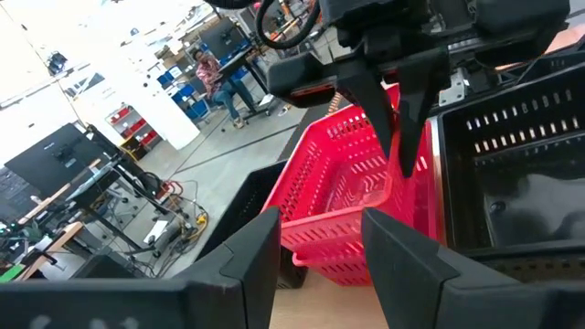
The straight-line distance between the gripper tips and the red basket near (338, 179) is 22.4 centimeters.
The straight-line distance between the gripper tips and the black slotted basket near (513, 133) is 23.6 centimeters.
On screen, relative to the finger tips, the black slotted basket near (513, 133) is higher.
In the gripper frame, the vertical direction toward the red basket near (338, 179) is down.
